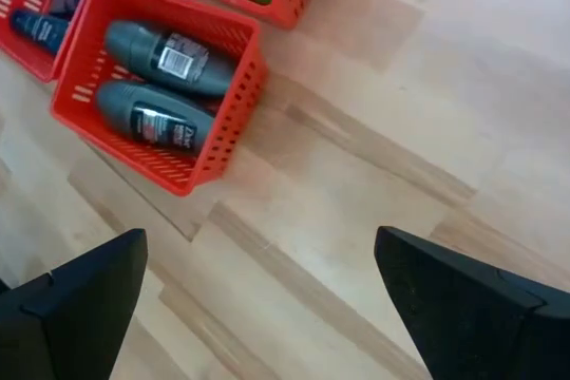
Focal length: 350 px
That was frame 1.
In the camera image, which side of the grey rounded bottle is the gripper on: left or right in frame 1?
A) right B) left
A)
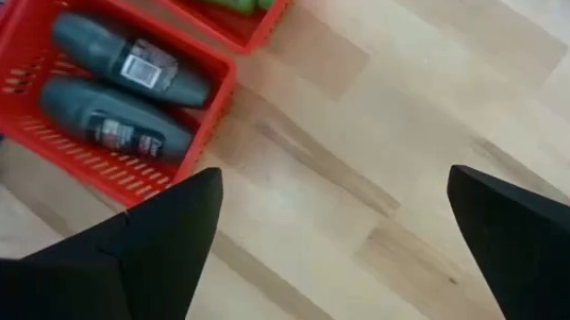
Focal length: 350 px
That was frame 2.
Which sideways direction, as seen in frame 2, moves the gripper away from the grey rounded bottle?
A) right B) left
A)
